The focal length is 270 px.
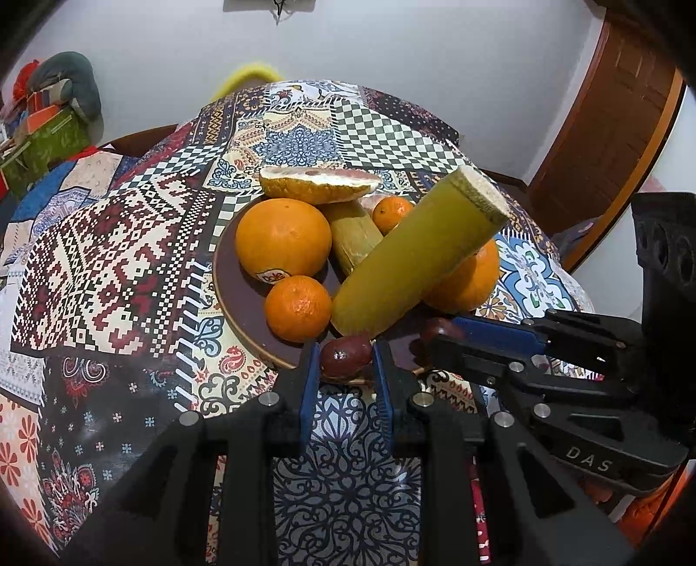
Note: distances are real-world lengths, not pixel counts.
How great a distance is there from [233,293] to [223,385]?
0.185 ft

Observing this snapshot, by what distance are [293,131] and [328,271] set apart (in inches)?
11.90

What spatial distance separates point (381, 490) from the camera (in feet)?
0.346

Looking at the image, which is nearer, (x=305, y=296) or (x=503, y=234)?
(x=305, y=296)

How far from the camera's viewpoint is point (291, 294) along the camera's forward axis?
0.138 metres

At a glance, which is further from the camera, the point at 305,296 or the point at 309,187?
the point at 309,187

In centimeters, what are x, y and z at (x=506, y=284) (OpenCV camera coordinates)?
(14.9, 0.4, 22.1)

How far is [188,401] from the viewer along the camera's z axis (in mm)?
116

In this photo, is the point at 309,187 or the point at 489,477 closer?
the point at 489,477

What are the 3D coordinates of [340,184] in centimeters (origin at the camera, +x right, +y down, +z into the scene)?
(-0.5, -6.4, 16.9)

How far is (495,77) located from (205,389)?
189.4cm

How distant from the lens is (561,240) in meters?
1.307

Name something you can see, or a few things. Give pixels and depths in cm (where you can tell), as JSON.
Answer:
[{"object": "patchwork tablecloth", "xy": [109, 270]}, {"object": "small mandarin", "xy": [298, 307], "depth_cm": 13.6}, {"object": "wooden door", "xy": [609, 131]}, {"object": "dark brown plate", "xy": [237, 301], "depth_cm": 15.1}, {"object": "dark red date", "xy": [346, 356], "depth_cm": 11.4}]

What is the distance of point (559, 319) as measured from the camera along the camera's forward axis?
4.90 inches

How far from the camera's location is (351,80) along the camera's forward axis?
1.080m

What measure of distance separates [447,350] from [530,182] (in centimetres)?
237.5

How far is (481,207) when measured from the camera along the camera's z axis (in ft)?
0.316

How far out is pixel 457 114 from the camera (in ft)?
4.341
